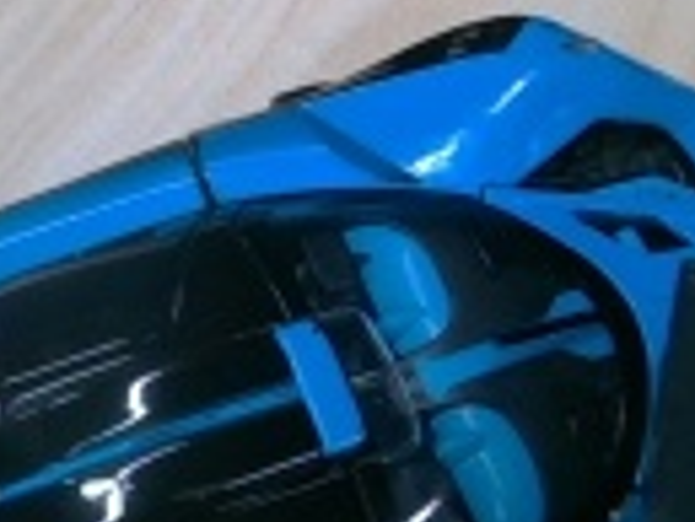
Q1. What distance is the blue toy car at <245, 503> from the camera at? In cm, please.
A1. 9.5

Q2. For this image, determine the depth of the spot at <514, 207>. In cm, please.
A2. 12.0

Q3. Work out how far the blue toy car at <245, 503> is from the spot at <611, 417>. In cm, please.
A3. 3.6

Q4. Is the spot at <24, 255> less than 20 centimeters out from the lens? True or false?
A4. true

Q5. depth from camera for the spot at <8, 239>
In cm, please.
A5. 11.1

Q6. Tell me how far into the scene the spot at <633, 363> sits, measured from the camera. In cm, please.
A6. 11.5

